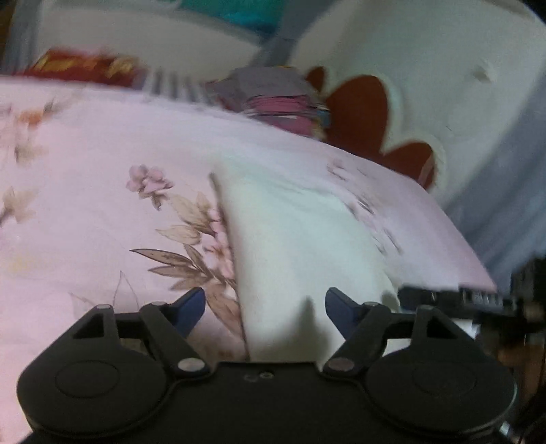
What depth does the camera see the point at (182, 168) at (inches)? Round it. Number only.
11

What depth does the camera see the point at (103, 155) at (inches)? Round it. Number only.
9

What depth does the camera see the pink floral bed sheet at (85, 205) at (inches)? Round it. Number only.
7

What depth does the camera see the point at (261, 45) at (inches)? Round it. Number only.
59

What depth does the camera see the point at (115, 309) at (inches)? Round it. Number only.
5

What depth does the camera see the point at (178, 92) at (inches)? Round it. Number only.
46

